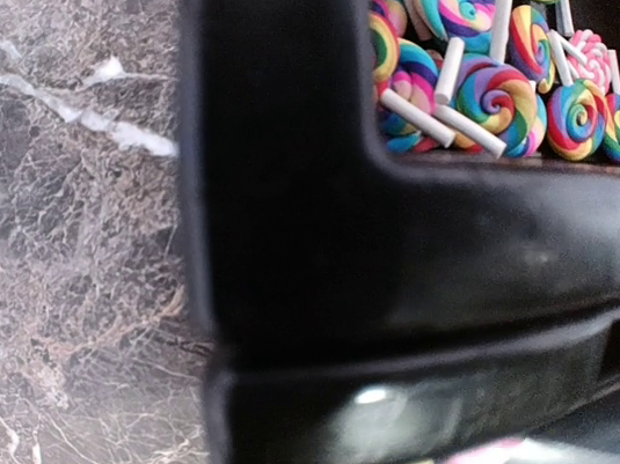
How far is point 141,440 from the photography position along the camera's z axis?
11.3 cm

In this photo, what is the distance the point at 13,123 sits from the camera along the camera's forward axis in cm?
8.8

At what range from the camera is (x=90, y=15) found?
86mm

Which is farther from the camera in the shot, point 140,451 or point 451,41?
point 140,451

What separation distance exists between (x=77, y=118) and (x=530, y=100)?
124mm

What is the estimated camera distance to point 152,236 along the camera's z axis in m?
0.101

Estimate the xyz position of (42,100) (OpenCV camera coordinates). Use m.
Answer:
(-0.074, -0.037, 0.088)

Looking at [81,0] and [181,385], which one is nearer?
[81,0]

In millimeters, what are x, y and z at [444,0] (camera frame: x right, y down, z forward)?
(36, -60, 88)

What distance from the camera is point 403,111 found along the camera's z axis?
0.091 metres

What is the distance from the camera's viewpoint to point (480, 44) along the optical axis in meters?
0.091

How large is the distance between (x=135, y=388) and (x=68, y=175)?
6.7 centimetres

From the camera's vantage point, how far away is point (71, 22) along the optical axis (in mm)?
85

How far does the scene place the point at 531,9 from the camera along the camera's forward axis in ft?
0.307

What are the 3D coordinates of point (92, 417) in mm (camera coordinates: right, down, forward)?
(-71, 62, 109)

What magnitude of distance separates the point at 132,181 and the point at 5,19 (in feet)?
0.221

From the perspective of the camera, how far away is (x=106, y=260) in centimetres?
10.0

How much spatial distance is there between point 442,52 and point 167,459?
153 mm

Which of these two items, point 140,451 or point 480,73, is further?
point 140,451

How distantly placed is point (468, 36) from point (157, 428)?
5.89 inches

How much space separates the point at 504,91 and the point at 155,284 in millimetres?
108
